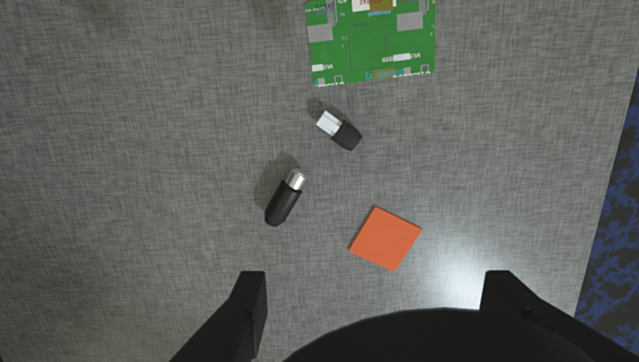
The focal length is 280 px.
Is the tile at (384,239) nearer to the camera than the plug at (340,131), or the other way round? plug
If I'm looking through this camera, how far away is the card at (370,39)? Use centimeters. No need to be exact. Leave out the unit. 19
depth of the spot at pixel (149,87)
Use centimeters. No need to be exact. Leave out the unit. 20
